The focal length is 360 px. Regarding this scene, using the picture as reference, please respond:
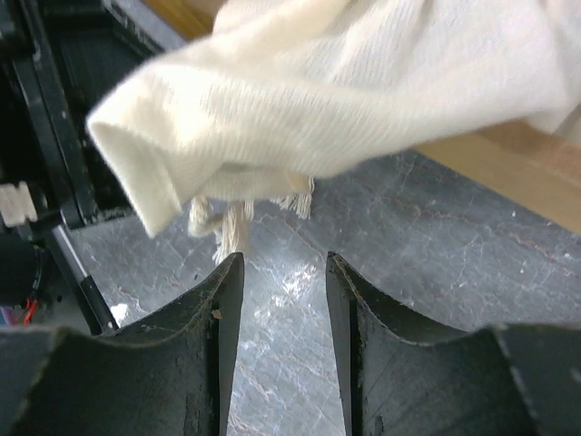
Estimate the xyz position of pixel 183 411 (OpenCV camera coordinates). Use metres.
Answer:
(-0.020, 0.037, 0.067)

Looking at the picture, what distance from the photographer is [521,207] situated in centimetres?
18.1

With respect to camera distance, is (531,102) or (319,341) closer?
(531,102)

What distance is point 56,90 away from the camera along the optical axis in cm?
9.7

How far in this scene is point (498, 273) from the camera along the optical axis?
18.2cm

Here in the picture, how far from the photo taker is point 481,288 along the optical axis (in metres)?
0.184

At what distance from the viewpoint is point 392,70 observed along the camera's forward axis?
8.7cm

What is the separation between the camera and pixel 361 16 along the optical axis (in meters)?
0.094

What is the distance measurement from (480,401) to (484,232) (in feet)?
0.556

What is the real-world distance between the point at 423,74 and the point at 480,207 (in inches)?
5.09

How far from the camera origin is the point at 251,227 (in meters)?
0.241

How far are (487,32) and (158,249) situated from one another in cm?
24.8

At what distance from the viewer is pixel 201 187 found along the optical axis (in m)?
0.107

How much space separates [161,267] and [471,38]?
24.5 cm

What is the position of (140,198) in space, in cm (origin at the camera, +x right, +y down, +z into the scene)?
(-3.6, -0.5, 8.6)

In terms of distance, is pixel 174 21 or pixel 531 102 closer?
pixel 531 102
